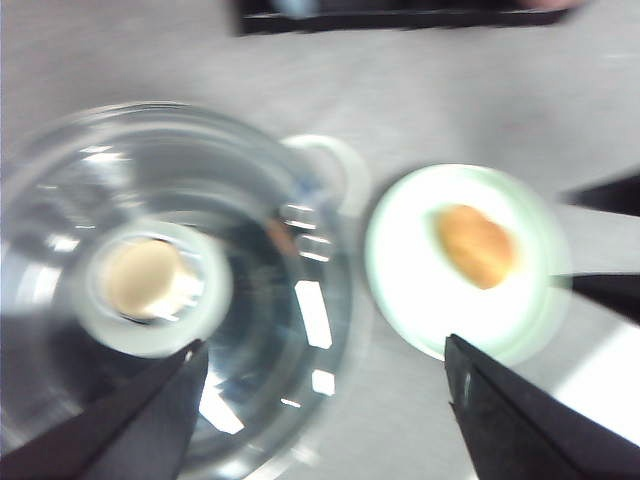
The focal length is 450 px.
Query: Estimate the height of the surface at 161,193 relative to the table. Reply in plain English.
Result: Relative to the table, the height of the surface at 161,193 is 6.1 centimeters.
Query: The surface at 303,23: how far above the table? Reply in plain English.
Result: The surface at 303,23 is 1.5 centimeters above the table.
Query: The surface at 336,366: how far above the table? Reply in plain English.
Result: The surface at 336,366 is 13.3 centimeters above the table.
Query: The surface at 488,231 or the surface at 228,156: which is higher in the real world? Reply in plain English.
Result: Of the surface at 488,231 and the surface at 228,156, the surface at 228,156 is higher.
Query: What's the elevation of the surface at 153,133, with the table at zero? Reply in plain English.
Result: Relative to the table, the height of the surface at 153,133 is 13.5 centimeters.
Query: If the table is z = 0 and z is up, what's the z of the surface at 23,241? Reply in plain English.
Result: Relative to the table, the height of the surface at 23,241 is 11.4 centimeters.
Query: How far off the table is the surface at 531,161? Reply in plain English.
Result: Measured up from the table, the surface at 531,161 is at 0.0 centimeters.
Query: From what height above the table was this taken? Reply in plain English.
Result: The camera is 42.6 centimeters above the table.
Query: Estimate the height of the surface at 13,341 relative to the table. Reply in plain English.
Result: Relative to the table, the height of the surface at 13,341 is 9.7 centimeters.
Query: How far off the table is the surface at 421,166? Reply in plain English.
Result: The surface at 421,166 is 0.0 centimeters above the table.
